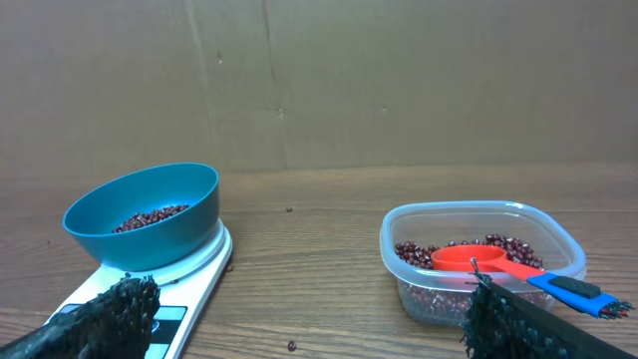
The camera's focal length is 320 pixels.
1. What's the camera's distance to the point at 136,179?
43.5 centimetres
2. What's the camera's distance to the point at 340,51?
54.8 centimetres
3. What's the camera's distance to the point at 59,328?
6.2 centimetres
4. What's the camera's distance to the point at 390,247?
28.4 centimetres
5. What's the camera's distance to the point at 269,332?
30.5 centimetres
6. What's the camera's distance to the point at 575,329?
6.5 centimetres
